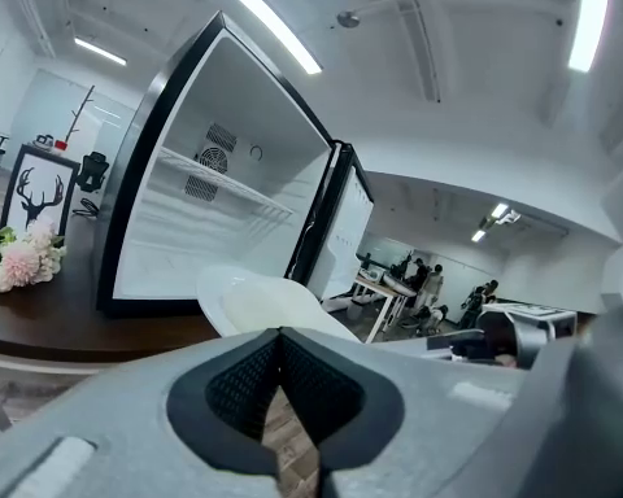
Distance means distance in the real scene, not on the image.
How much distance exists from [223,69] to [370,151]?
2813mm

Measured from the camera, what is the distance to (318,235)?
19.79 inches

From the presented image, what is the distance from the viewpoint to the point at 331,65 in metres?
2.261

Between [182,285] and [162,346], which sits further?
[182,285]

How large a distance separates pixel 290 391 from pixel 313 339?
3.7 cm

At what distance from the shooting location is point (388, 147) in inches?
98.02

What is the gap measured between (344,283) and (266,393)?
687mm

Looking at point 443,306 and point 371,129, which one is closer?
point 371,129

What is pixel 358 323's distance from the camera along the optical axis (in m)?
2.924

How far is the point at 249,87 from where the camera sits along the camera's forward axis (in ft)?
0.946

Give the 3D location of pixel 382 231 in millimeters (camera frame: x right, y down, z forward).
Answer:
(1894, -450, 5168)

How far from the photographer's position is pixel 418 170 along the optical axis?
2263mm

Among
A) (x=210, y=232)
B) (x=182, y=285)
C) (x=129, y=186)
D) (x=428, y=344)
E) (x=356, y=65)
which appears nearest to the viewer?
(x=428, y=344)

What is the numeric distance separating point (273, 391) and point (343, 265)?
25.80 inches

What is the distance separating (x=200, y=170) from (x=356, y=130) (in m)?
3.130

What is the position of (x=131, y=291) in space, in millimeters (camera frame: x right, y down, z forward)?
(-254, 67, 212)

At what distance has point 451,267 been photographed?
442.5 cm

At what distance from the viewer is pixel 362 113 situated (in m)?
2.700

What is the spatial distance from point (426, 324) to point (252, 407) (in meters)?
4.691

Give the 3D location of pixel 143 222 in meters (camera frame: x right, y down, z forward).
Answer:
(-0.376, -0.055, 0.344)

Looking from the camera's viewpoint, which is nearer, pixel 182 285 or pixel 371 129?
pixel 182 285

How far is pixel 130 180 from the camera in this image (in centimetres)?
16.4

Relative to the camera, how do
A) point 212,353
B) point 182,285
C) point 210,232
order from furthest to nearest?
point 210,232 > point 182,285 > point 212,353
